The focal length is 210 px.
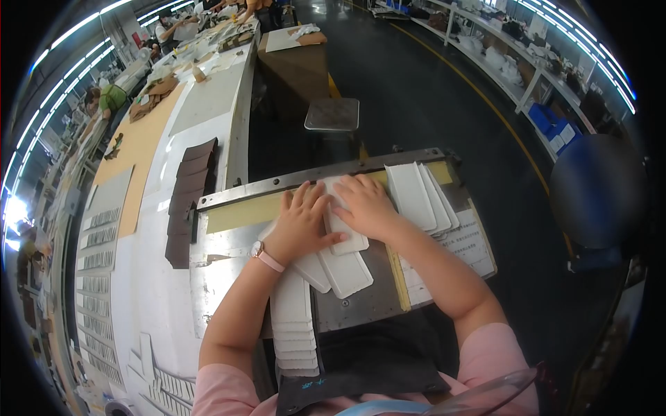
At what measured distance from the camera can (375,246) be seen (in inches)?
14.64

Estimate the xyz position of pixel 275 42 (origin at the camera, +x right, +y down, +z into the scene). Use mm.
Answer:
(-366, -1196, 1106)

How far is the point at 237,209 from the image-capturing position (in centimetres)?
42.9

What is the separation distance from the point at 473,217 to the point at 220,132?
849mm

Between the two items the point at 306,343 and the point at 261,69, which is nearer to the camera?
the point at 306,343

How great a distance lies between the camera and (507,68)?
5.456 feet

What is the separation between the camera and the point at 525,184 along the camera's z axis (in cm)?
132.1

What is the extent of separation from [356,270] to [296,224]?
0.128 meters

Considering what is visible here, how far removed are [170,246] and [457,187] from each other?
790mm

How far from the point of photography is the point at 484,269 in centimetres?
32.7

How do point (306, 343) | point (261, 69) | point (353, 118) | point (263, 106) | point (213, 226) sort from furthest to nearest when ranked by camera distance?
1. point (263, 106)
2. point (261, 69)
3. point (353, 118)
4. point (213, 226)
5. point (306, 343)

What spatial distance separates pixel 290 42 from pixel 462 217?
4.715ft

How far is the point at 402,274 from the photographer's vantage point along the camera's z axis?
0.347 m

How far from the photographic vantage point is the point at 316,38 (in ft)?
3.527

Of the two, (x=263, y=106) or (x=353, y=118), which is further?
(x=263, y=106)

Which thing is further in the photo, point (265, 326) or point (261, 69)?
point (261, 69)

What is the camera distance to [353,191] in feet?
1.248

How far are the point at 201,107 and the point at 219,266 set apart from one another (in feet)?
2.797

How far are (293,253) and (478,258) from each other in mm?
358

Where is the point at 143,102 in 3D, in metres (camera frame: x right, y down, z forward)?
(-1.256, -0.762, 0.894)

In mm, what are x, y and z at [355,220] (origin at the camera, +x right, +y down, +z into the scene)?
(48, 12, 358)

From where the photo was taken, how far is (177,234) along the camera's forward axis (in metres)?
0.522

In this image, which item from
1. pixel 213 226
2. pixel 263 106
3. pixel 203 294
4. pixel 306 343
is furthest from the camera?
pixel 263 106
